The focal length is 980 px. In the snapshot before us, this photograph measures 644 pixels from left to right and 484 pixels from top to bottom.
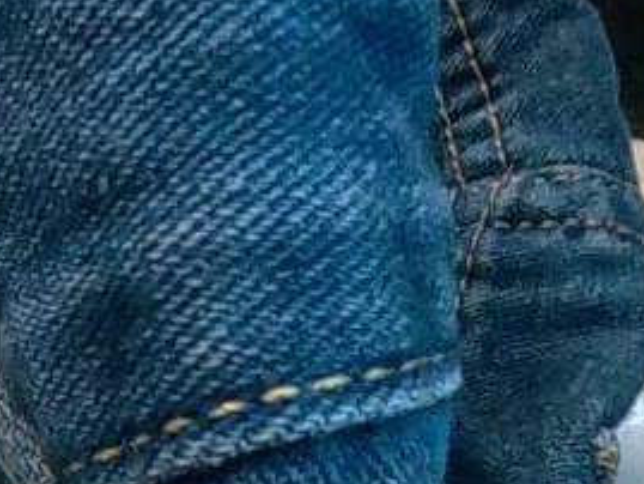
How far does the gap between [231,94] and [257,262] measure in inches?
0.44

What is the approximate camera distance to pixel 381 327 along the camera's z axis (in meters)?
0.06

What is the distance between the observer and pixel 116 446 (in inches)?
2.44

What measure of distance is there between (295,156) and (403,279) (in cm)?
1.1

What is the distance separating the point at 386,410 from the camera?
6.3 cm

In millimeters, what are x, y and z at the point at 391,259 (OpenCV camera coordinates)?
(4, 1, 67)

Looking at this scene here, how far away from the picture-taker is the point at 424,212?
2.79 inches

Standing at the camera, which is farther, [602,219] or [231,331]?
[602,219]

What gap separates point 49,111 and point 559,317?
78 mm

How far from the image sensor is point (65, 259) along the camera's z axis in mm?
65

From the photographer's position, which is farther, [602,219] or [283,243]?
[602,219]

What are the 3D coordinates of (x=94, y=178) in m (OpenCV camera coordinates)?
(-0.015, -0.004, 0.064)

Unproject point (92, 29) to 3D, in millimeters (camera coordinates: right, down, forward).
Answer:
(-16, -14, 66)

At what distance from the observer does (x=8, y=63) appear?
68 millimetres

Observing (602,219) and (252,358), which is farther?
(602,219)

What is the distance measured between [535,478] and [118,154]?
0.07 metres

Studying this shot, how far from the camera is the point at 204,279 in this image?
62mm

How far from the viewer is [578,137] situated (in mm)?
141

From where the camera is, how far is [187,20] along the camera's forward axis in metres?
0.07
